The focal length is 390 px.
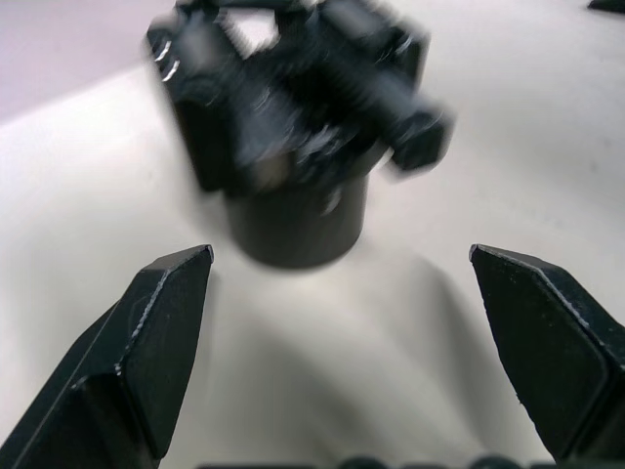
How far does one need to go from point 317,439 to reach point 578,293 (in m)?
0.065

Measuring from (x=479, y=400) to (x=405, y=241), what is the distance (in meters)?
0.052

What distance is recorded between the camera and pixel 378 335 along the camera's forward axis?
107mm

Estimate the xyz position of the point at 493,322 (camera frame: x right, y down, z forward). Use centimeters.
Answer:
(4.2, 2.1, 8.9)

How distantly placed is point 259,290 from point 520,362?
7.2 cm

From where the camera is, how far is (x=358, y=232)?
12.6cm

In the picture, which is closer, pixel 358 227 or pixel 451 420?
pixel 451 420

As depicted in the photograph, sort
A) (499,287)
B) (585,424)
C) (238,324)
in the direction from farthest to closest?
(238,324)
(499,287)
(585,424)

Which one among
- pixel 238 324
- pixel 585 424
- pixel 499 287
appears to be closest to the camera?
pixel 585 424

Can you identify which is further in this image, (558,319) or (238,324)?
(238,324)

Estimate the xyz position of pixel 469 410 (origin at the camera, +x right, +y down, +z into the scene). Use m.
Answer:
(0.038, 0.043, 0.092)

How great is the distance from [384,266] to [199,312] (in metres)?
0.059

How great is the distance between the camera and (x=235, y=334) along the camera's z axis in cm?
10.9

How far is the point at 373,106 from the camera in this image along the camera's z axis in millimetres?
68

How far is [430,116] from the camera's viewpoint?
0.066 meters

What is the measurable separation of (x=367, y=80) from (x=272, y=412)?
7.9cm

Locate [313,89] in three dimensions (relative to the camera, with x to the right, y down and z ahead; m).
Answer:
(0.000, -0.028, 0.075)

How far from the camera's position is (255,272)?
12.3 cm

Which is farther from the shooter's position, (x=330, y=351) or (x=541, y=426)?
(x=330, y=351)

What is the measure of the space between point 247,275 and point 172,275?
0.049 m

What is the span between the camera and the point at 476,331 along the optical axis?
105mm

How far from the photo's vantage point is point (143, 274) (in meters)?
0.073

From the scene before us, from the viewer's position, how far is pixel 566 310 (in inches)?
2.57
